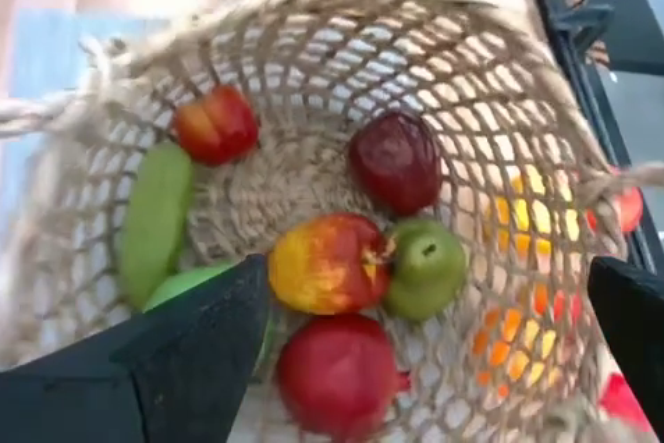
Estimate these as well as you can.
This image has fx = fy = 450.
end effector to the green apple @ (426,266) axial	17.9 cm
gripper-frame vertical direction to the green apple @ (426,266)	down
